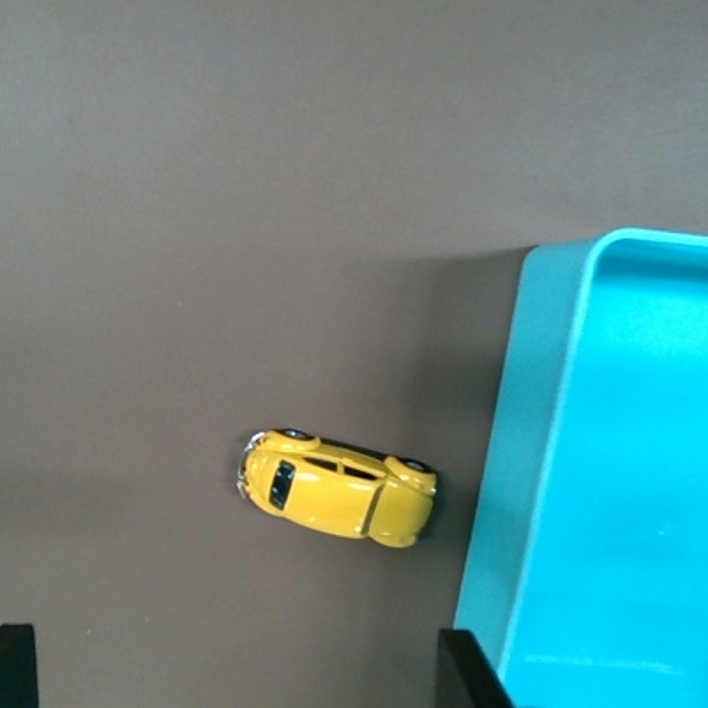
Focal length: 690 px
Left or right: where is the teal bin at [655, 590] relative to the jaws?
right
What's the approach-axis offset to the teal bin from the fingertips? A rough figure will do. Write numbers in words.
twenty-three centimetres
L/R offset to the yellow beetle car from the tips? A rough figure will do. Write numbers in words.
right: four centimetres
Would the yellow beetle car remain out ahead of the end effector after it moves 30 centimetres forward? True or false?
false
